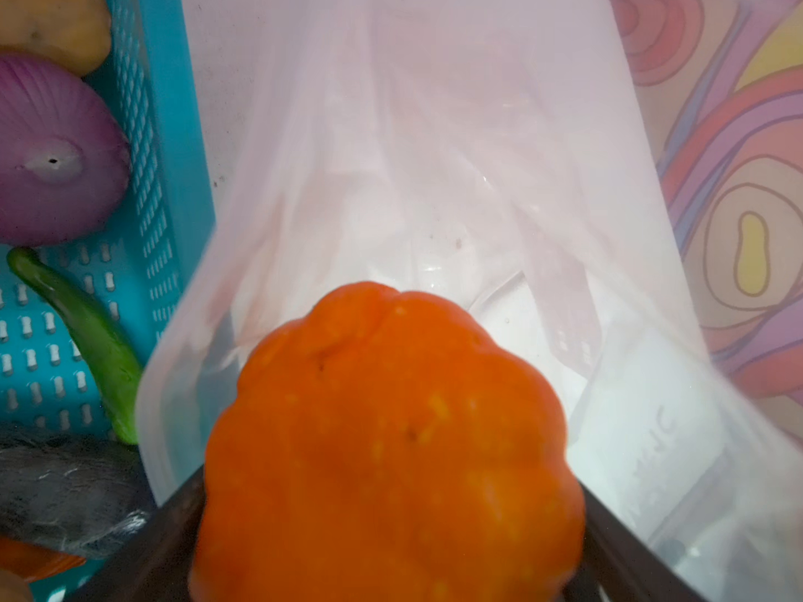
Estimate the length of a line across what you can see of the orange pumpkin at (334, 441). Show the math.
Actual span ~ 6.7 cm
Opposite edges: (208, 441), (566, 441)
Span in pixels = 566 - 208 = 358 px
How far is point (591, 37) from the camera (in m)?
0.418
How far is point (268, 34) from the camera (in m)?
0.255
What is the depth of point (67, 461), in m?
0.157
